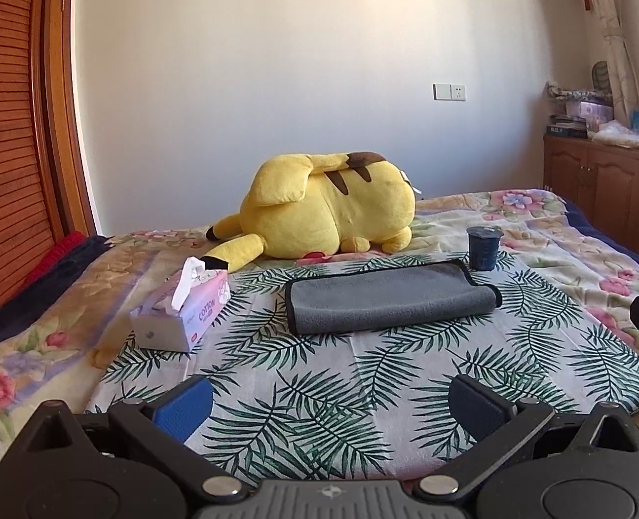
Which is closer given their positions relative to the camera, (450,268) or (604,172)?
(450,268)

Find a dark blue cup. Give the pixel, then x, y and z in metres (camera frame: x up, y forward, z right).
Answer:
(483, 245), at (0.028, 0.589, 0.281)

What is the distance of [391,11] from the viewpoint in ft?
4.87

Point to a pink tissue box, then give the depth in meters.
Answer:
(184, 312), 0.434 meters

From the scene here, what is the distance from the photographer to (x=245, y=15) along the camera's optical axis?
4.819 ft

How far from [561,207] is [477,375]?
892 millimetres

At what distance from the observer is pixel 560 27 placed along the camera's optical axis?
1448 millimetres

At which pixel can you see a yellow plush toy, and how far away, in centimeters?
[330, 210], 77.0 centimeters

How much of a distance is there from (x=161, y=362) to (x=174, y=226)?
1.54 meters

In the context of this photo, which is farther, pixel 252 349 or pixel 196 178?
pixel 196 178

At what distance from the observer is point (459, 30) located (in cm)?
150.9

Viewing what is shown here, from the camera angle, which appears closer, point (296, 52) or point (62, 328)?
point (62, 328)

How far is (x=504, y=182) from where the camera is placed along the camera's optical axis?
1.78 metres

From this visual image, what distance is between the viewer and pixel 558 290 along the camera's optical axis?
0.51m

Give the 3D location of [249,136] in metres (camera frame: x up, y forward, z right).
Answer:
(0.597, 1.686, -0.338)

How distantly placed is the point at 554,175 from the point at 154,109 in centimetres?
210.7

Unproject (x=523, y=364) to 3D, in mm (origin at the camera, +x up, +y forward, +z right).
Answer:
(-114, 355, 229)

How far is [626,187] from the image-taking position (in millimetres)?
1114

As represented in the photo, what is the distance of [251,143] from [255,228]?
3.575ft

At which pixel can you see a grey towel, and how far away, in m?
[387,299], 0.506 m

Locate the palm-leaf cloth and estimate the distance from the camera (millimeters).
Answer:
(369, 395), 344 millimeters

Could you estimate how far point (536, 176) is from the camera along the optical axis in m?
1.77
